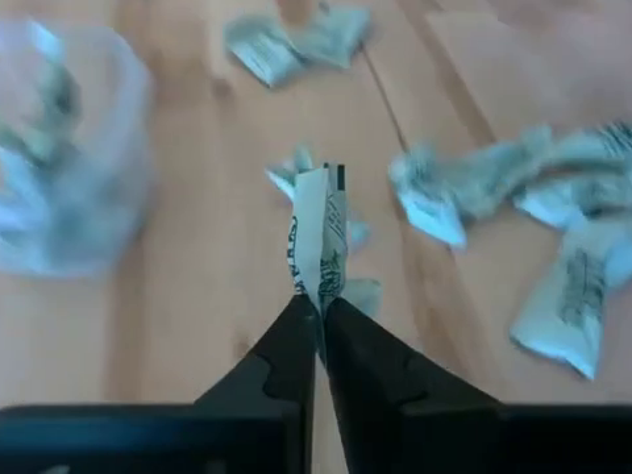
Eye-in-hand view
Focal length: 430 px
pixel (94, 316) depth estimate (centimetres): 15
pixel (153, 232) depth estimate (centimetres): 17
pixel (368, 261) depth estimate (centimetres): 17
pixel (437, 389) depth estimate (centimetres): 6
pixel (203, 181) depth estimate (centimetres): 18
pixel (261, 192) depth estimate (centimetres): 18
